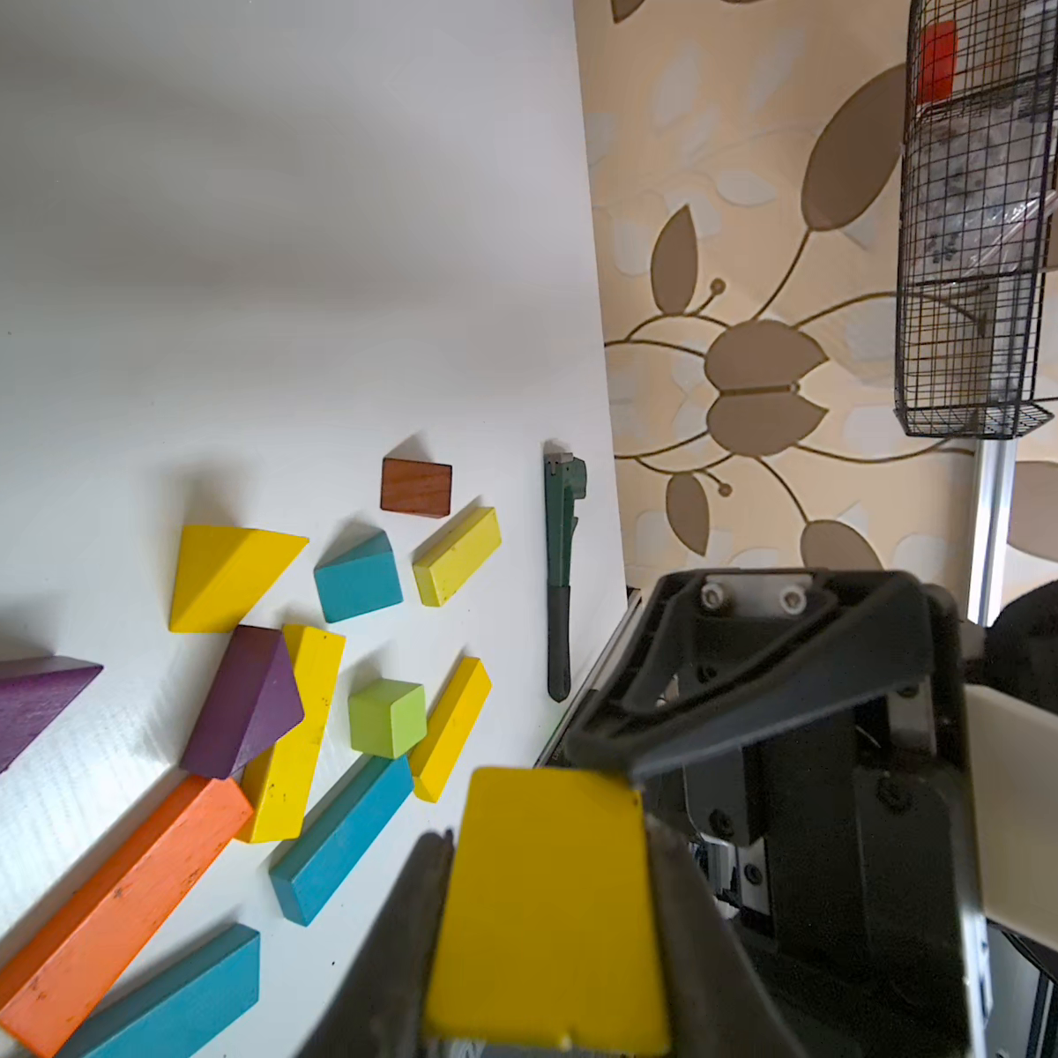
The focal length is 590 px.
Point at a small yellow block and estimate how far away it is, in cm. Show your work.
Position in the image: (547, 964)
Opposite edges: (446, 901), (653, 915)
Apparent span = √((653 - 446)² + (915 - 901)²) = 207 px
Real span ≈ 2.7 cm
Distance = focal length × real span / apparent span = 590 × 2.7 / 207 = 7.7 cm
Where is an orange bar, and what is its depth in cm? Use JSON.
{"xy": [60, 975], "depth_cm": 19.3}
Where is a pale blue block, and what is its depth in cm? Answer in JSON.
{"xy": [324, 853], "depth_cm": 29.6}
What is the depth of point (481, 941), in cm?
7.2
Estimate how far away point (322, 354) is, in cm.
30.6
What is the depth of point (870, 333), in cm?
65.3
